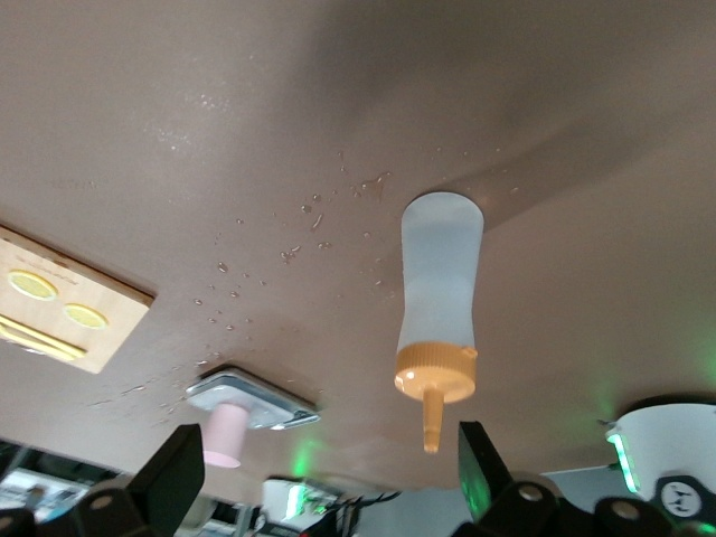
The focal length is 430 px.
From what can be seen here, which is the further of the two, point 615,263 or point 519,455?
point 519,455

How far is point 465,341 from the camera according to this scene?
10.18 inches

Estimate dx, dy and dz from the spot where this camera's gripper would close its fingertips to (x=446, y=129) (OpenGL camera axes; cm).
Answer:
(7.4, 16.3, -15.2)

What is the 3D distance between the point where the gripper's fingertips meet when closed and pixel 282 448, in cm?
96.9

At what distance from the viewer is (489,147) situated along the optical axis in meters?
0.32

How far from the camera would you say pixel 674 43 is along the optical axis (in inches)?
9.80

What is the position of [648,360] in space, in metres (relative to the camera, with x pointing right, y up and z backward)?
(0.341, -0.107, -0.509)

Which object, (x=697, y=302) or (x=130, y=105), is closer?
(x=130, y=105)

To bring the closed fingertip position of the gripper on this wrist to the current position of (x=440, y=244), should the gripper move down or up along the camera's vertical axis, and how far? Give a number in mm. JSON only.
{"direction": "up", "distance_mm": 77}

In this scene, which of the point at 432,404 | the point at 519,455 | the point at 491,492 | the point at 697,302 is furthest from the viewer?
the point at 519,455

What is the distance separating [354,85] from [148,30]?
0.14 metres

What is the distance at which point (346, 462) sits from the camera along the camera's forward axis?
41.47 inches

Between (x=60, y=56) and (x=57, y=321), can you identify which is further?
(x=57, y=321)

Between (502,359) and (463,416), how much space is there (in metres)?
0.21

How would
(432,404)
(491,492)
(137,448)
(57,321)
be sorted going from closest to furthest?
1. (491,492)
2. (432,404)
3. (57,321)
4. (137,448)

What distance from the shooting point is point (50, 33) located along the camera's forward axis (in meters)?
0.30

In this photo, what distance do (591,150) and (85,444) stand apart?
1592 millimetres

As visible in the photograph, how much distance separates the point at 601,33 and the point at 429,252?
0.16m

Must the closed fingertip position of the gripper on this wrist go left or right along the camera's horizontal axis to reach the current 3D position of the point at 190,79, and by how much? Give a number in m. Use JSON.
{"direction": "left", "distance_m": 0.113}

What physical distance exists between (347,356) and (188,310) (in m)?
0.23

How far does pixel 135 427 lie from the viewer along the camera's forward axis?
1098 mm

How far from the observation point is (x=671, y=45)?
0.25 m

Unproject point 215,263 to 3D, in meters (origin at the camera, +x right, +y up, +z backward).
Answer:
(-0.163, 0.008, -0.486)

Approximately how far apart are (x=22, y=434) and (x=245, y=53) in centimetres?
161.5

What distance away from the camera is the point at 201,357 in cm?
69.3

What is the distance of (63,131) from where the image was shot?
370 millimetres

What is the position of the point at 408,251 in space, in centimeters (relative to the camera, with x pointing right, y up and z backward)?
(3.5, 1.4, -31.4)
